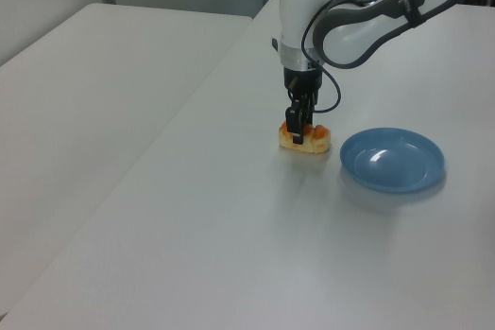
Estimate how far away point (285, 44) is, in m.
1.048
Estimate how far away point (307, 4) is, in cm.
98.4
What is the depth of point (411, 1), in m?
0.866
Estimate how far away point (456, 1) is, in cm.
85.9
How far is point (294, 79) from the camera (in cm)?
108.8
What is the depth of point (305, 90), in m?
1.095
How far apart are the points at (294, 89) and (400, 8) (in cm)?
28.3
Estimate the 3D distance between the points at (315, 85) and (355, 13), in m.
0.221
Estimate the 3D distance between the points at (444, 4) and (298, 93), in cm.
32.5
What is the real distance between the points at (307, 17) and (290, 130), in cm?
23.5
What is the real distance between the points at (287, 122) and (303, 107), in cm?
4.5
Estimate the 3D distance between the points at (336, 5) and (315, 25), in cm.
7.3
